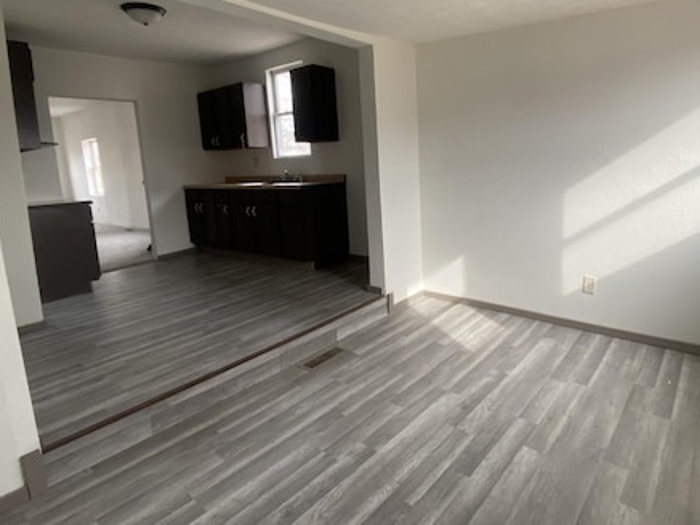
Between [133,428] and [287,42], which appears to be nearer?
[133,428]

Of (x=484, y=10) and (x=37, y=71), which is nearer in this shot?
(x=484, y=10)

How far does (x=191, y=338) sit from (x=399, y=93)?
98.4 inches

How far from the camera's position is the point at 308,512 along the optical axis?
5.98 feet

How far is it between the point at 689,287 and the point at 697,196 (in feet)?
1.98

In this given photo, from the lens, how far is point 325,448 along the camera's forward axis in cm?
217

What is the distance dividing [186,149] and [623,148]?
5.20 m

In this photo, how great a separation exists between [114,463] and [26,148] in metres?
3.06

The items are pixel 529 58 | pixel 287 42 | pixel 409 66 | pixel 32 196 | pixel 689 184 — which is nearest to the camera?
pixel 689 184

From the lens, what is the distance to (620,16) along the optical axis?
240cm

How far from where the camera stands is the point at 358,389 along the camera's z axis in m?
2.64

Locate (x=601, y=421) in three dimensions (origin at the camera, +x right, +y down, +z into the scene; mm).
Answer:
(1304, 811, 2101)

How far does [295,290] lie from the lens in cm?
407

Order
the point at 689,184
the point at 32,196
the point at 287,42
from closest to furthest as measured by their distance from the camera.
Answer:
the point at 689,184
the point at 287,42
the point at 32,196

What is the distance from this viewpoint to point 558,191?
293cm

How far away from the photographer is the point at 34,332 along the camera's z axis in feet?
11.9

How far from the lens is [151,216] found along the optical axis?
5590mm

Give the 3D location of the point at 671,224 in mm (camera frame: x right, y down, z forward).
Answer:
(2122, -247, 2493)

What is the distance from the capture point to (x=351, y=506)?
1.82 m

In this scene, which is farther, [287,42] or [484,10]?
[287,42]

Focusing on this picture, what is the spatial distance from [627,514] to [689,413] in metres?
0.87

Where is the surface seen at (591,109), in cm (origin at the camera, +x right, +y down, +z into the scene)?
(169, -107, 264)

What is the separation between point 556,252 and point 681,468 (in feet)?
5.37
